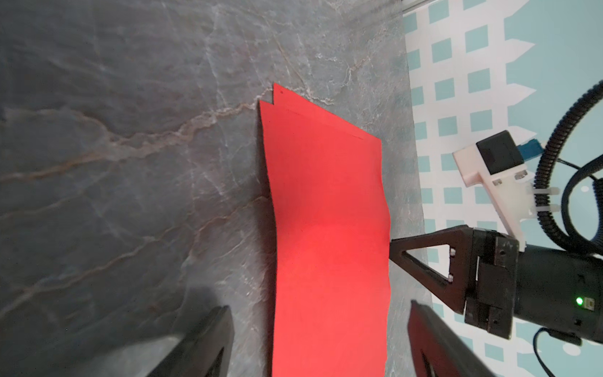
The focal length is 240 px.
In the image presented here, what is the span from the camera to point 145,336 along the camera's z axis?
0.080 m

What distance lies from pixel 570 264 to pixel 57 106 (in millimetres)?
291

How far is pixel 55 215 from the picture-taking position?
2.58 inches

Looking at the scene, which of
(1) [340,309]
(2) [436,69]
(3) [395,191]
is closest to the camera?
(1) [340,309]

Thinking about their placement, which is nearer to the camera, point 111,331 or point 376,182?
point 111,331

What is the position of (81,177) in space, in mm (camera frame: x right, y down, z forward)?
(-60, -3, 70)

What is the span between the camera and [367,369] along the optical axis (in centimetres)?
20.1

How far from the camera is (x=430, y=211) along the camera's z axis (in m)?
0.470

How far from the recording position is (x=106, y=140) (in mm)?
74

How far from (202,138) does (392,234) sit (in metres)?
0.235

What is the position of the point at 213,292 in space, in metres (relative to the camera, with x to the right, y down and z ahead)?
(-0.034, 0.039, 0.098)

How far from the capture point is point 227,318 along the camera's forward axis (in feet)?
0.319

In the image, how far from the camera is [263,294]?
11.8 centimetres

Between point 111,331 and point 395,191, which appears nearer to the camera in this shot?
point 111,331

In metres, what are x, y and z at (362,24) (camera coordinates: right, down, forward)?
(0.060, -0.149, 0.228)

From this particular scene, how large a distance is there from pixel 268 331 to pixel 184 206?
0.233 feet

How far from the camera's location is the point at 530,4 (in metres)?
0.321

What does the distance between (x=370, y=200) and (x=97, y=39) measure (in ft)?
0.646

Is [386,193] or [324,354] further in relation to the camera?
[386,193]

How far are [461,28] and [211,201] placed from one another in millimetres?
476

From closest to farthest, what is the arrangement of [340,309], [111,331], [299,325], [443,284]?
[111,331] → [299,325] → [340,309] → [443,284]

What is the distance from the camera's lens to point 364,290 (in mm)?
202

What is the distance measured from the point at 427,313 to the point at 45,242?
0.372ft
